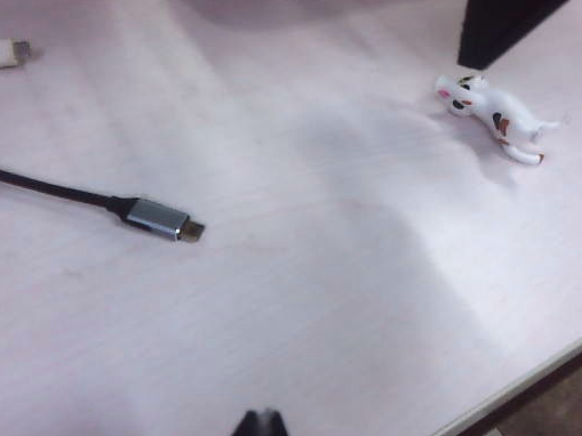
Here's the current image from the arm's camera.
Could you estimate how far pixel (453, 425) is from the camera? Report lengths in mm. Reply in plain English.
Looking through the camera, pixel (453, 425) is about 157 millimeters away.

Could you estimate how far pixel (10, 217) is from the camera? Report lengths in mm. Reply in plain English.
Looking through the camera, pixel (10, 217) is about 205 millimeters away.

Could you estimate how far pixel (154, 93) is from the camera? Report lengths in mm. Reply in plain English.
Looking through the camera, pixel (154, 93) is about 254 millimeters away.

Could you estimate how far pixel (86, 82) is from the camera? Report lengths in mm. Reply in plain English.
Looking through the camera, pixel (86, 82) is about 258 millimeters away.

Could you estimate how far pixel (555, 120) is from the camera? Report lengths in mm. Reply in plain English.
Looking through the camera, pixel (555, 120) is about 246 millimeters away.

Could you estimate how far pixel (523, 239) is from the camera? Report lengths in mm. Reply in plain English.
Looking through the camera, pixel (523, 239) is about 201 millimeters away.

